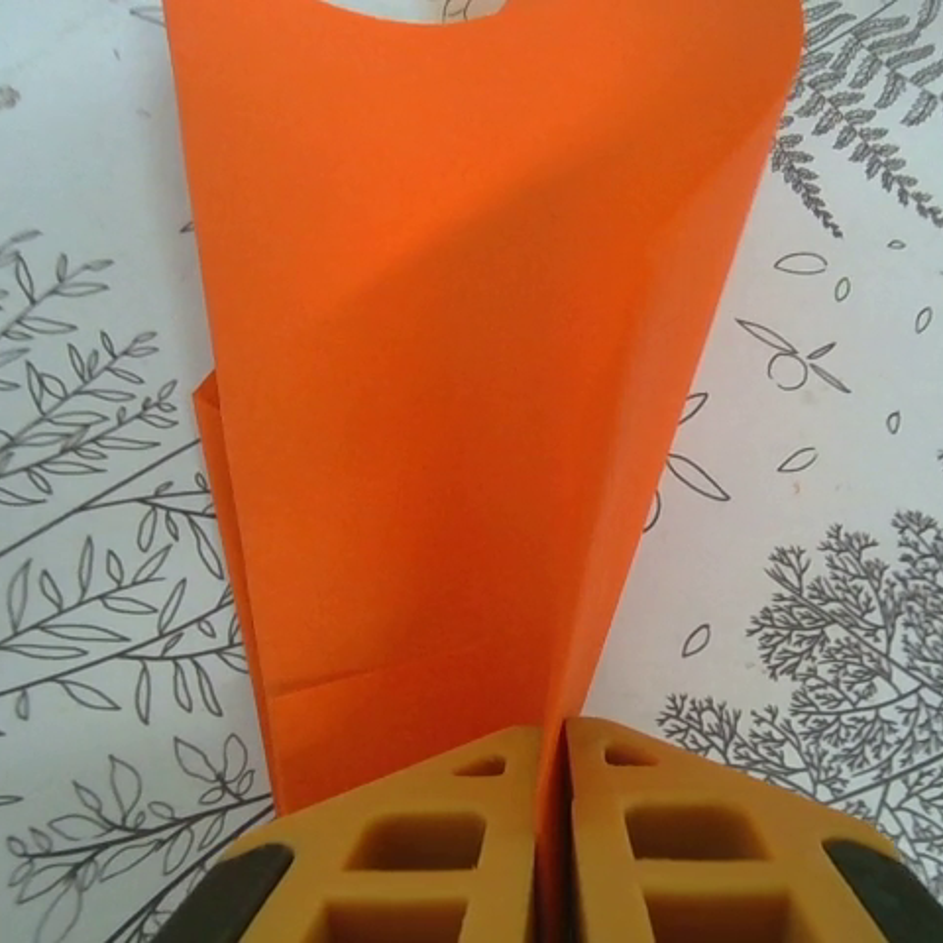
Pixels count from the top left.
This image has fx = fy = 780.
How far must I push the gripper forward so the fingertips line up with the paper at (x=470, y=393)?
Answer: 0.032 m
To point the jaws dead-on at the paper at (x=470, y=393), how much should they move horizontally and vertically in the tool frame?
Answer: left: 0.012 m, up: 0.035 m
